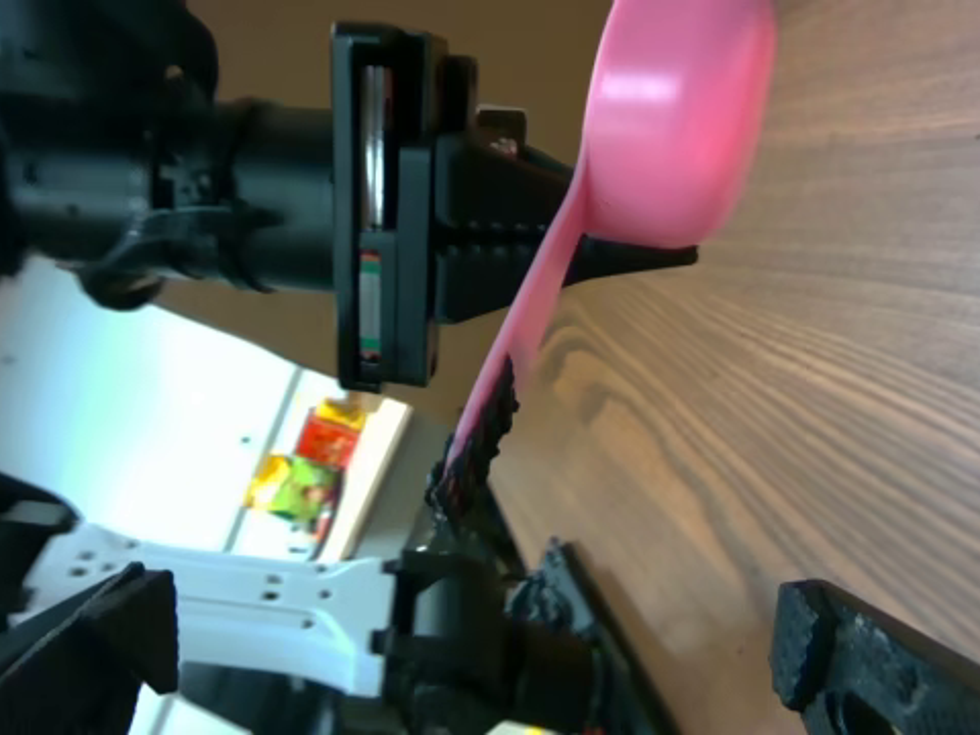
Q: how much distance between gripper fingers and the pink scoop
Measure in m. Leave out the unit.
A: 0.128
